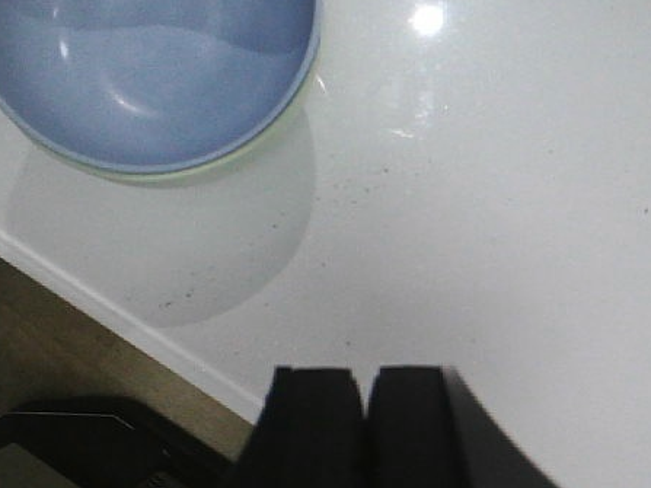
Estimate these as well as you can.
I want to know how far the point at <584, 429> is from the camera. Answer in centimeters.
30.0 centimetres
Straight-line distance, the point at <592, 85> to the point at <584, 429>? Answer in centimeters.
16.0 centimetres
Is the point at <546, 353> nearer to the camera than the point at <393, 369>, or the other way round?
the point at <393, 369>
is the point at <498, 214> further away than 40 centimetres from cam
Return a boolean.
false
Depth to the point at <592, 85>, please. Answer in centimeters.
34.0 centimetres
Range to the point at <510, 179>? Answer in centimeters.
32.9 centimetres
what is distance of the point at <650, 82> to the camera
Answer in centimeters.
33.9 centimetres
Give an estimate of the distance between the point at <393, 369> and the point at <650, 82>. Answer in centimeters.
28.7 centimetres
